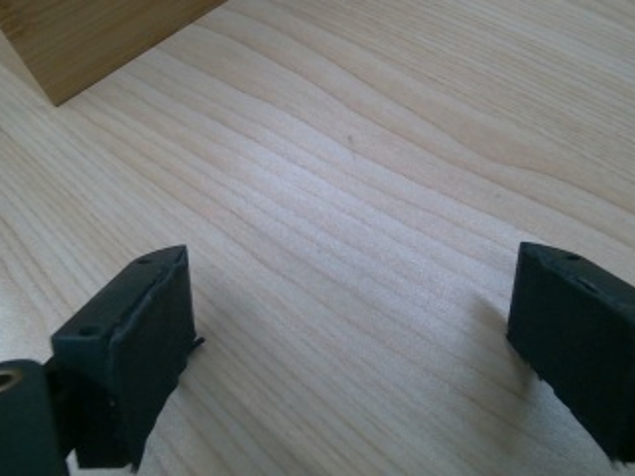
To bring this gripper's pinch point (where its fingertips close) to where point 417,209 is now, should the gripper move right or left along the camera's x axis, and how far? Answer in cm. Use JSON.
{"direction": "right", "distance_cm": 1.9}

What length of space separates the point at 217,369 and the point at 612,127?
137 mm

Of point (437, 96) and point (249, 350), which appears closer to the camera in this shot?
point (249, 350)

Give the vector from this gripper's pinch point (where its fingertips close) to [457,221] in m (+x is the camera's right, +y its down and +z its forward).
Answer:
(0.030, -0.011, 0.005)

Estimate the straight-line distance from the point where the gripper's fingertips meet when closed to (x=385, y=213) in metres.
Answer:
0.018

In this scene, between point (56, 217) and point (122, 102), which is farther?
point (122, 102)

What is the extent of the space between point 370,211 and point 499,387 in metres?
0.053

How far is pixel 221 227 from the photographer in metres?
0.116

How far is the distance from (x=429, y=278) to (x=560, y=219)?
42 millimetres

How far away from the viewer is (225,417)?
3.66 inches

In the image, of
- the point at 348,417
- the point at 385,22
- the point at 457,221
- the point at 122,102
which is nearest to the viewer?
the point at 348,417

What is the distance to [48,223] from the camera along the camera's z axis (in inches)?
4.60

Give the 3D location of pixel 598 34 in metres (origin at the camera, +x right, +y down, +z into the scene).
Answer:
(0.102, -0.074, 0.156)

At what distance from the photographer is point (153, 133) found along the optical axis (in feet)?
0.436

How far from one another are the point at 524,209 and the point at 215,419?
9.6 cm

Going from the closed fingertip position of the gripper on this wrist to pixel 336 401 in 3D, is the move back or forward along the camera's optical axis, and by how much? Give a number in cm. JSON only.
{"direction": "back", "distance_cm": 1.8}

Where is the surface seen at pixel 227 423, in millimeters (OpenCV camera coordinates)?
(-19, 40, 92)

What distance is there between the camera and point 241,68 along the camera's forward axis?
14.7cm

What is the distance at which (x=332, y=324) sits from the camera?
0.103 m

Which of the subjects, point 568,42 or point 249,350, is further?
point 568,42

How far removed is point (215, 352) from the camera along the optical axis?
0.100 meters

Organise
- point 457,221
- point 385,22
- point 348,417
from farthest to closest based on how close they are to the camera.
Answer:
point 385,22 → point 457,221 → point 348,417

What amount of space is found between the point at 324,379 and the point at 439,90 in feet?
0.330

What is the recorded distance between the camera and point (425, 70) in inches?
5.79

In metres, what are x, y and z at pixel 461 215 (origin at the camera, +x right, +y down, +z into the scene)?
(0.039, -0.006, 0.118)

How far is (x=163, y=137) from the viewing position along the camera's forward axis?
5.19 inches

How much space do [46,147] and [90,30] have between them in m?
0.039
